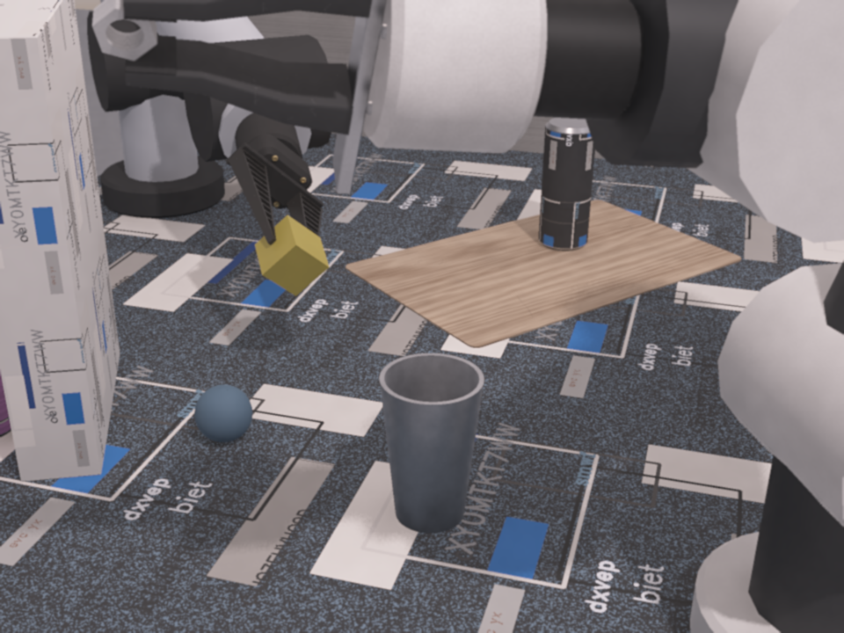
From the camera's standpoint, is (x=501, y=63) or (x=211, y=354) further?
(x=211, y=354)

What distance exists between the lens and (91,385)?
2.449ft

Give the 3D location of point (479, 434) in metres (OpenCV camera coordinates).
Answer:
(0.044, 0.090, 0.814)

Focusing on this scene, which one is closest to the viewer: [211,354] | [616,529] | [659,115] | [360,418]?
[659,115]

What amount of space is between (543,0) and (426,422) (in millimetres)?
335

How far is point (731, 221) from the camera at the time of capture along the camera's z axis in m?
1.230

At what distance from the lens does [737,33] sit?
14.89 inches

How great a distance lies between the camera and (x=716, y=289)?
105.8 centimetres

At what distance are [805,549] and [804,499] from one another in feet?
0.093

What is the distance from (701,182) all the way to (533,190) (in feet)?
0.718

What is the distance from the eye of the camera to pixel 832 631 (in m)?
0.557

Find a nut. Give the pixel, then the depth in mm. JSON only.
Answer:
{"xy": [120, 40], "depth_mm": 378}

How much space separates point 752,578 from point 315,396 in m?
0.389

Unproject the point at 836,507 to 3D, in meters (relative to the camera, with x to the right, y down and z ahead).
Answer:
(0.191, 0.088, 0.493)

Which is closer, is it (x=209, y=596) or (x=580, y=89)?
(x=580, y=89)

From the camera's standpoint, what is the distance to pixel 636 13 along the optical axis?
398 millimetres

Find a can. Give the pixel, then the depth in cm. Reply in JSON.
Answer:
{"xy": [566, 185], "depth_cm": 110.2}

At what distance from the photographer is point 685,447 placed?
0.800 m

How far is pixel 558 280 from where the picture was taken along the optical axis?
1.069m
